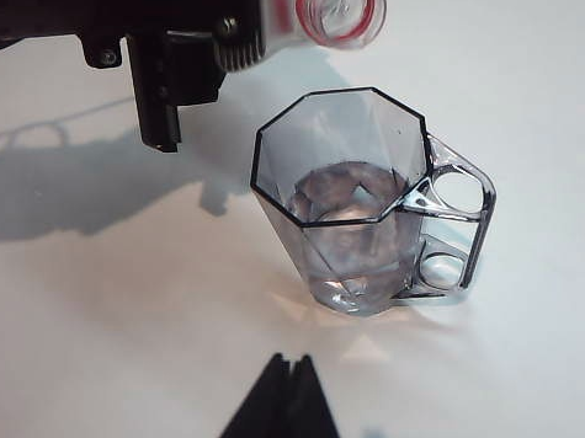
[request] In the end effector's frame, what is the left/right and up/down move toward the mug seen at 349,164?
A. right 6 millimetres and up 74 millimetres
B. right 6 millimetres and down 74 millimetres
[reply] B
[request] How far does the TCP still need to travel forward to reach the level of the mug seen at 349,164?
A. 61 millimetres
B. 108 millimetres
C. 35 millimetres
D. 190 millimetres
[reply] D
